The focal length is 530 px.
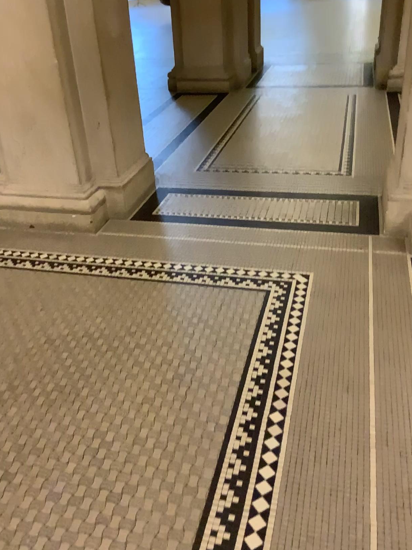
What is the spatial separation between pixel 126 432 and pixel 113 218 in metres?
1.92

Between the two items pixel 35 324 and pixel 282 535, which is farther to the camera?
pixel 35 324

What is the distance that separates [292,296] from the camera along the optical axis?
2.70m

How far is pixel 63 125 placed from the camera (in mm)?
3249

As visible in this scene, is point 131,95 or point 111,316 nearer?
point 111,316

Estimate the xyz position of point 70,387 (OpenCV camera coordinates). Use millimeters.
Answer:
(-559, 464, 2220)

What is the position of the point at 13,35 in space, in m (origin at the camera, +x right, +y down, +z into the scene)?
(-1.11, -1.38, 3.03)

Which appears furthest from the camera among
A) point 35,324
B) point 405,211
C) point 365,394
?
point 405,211

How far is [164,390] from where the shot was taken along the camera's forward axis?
2.18 m

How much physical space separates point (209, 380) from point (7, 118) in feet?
7.19

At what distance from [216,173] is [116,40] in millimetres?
1344

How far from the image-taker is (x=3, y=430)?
6.65 ft

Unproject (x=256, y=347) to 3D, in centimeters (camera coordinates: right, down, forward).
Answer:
(23, 32, 238)

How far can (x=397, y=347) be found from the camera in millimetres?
2330

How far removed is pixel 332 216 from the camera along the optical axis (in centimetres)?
348

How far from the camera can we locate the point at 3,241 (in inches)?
134

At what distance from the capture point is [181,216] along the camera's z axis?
3619 millimetres

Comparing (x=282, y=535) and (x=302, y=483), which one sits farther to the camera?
(x=302, y=483)

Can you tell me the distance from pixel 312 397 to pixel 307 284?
821 millimetres

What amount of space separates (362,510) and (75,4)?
2.88 metres

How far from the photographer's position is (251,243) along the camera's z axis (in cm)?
320

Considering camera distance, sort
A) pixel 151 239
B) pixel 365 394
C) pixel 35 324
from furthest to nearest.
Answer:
pixel 151 239 > pixel 35 324 > pixel 365 394

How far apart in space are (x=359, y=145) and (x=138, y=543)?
3859 millimetres
